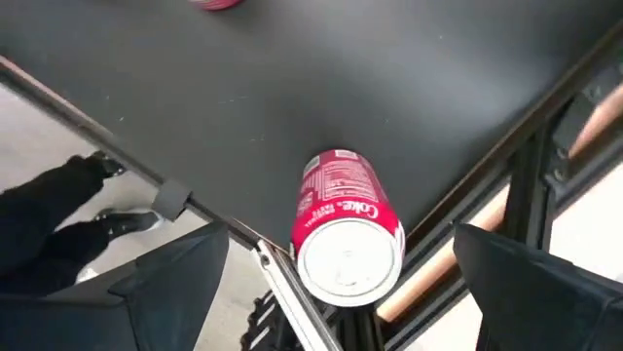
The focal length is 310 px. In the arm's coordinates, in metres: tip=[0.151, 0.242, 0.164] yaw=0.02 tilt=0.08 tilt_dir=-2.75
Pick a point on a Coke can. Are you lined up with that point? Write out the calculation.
Coke can: at (347, 229)
Where the gripper would land: (340, 123)
Offset right in the image ≈ 0.004 m
Offset up in the image ≈ -0.028 m
Image right, in the arm's axes = (cos(yaw), sin(yaw)) = (cos(0.02), sin(0.02)) = (1.000, 0.020)
Image up, in the arm's axes = (-sin(yaw), cos(yaw)) = (-0.020, 1.000)
Move = offset right × image right + offset up × image up = 0.004 × (1.000, 0.020) + (-0.028) × (-0.020, 1.000) = (0.005, -0.028) m
New position = tip + move = (0.151, 0.242) + (0.005, -0.028) = (0.156, 0.214) m
Length of the move = √(0.005² + (-0.028)²) = 0.028 m
Lined up (within 0.02 m)? 0.028 ≥ 0.02, so no
